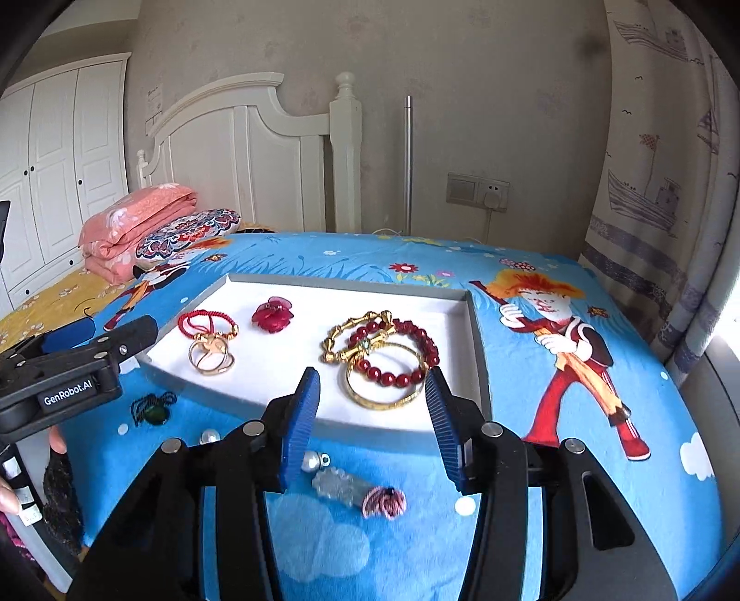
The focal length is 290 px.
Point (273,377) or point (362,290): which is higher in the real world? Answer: point (362,290)
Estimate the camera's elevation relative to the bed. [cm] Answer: 17.0
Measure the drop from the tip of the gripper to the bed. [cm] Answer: 7.0
